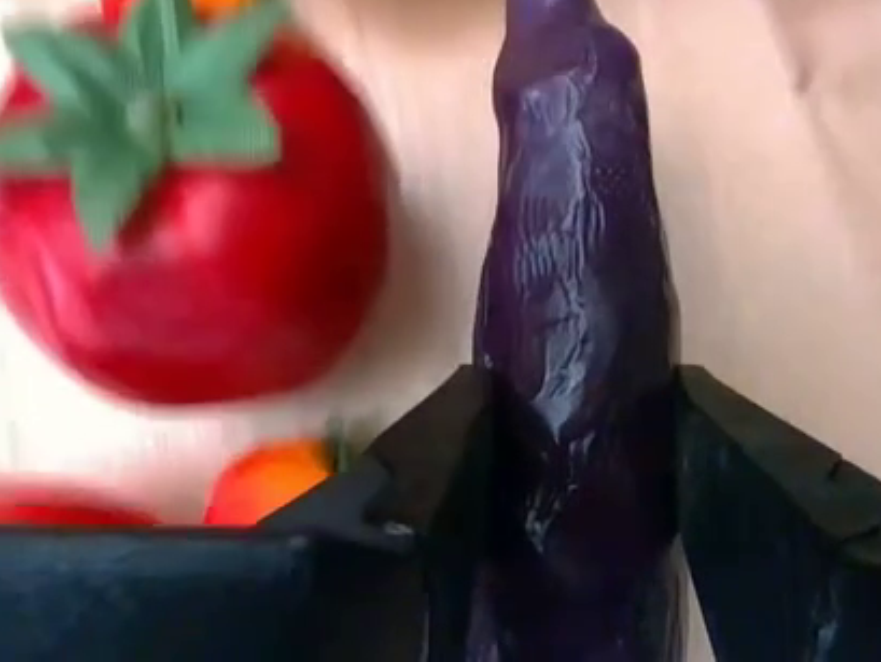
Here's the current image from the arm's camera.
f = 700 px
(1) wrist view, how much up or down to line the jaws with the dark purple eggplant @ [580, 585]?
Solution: Down by 12 mm.
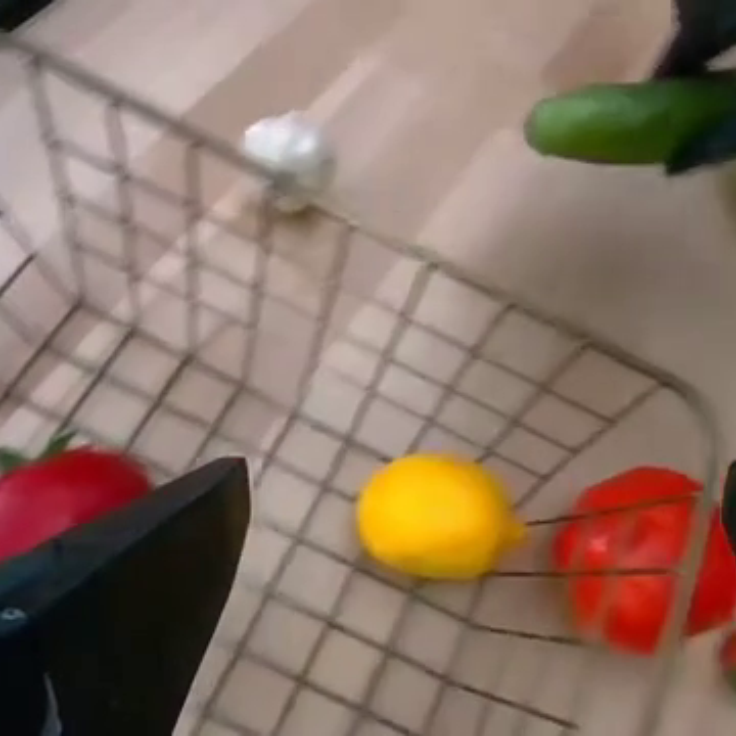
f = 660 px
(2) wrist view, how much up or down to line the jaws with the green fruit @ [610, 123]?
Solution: Up by 61 mm.
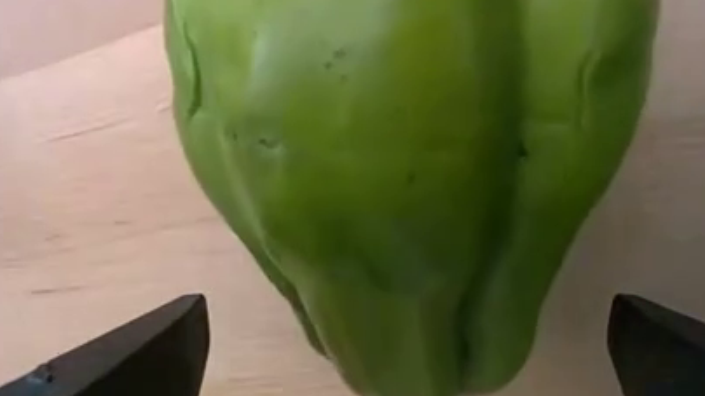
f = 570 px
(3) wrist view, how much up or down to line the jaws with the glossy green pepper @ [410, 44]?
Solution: Up by 52 mm.
